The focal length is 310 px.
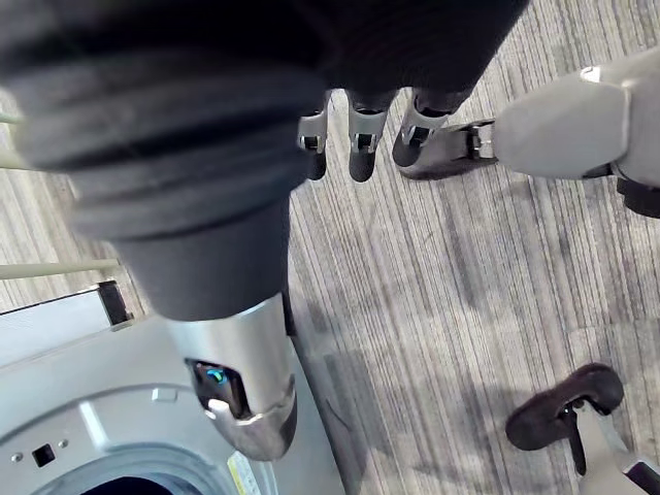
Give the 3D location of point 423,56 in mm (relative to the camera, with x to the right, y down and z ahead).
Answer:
(22, -43, 67)

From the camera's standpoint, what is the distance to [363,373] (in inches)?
22.76

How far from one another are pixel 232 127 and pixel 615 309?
0.60m

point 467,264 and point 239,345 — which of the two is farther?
point 467,264

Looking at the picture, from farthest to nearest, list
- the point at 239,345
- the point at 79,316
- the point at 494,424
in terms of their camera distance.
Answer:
the point at 79,316 → the point at 494,424 → the point at 239,345

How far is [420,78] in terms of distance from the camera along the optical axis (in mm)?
73

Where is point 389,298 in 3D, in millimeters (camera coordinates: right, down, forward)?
(116, 69, 537)

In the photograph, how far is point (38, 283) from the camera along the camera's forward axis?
882 millimetres

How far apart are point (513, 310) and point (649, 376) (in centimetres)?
20.5

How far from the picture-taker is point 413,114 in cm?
13.3

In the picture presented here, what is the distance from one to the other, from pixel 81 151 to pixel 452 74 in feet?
0.26

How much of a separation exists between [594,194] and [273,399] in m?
0.54

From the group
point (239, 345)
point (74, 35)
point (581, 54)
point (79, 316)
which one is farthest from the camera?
point (79, 316)

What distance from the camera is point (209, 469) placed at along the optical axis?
41.5 centimetres

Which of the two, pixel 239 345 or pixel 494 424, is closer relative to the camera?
pixel 239 345

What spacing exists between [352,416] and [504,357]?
11.59 inches

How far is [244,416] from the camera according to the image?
0.298 feet

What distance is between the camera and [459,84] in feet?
0.26

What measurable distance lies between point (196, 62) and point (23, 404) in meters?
0.39

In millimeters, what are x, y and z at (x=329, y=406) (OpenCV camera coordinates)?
(15, 294, 617)

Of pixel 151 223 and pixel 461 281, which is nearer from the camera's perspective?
pixel 151 223

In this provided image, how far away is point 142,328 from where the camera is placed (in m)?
0.40

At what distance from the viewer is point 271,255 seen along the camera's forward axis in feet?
0.23
